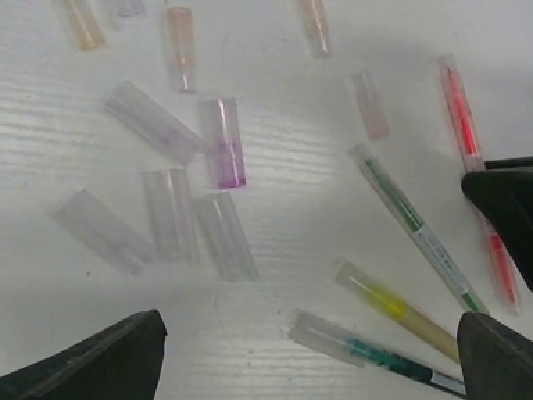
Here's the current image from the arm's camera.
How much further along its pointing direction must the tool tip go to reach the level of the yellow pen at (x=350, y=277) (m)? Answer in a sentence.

For the fingertips to be even with the yellow pen at (x=350, y=277), the arm must advance 0.086 meters.

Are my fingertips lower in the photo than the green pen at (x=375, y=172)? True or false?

True.

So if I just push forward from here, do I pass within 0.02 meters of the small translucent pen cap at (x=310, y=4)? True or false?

true

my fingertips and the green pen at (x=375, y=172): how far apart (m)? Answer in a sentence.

From the fingertips, the distance to the green pen at (x=375, y=172) comes to 0.141 meters.

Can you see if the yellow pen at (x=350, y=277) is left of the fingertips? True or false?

false

